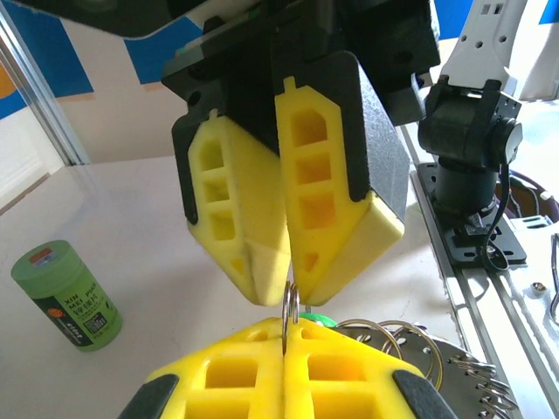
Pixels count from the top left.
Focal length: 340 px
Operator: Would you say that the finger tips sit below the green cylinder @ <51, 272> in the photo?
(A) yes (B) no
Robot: A
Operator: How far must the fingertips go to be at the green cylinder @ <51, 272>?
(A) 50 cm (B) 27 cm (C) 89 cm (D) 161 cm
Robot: B
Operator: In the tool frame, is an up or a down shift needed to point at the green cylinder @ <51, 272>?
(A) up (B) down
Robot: B
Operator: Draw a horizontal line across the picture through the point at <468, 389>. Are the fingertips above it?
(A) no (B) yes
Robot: B
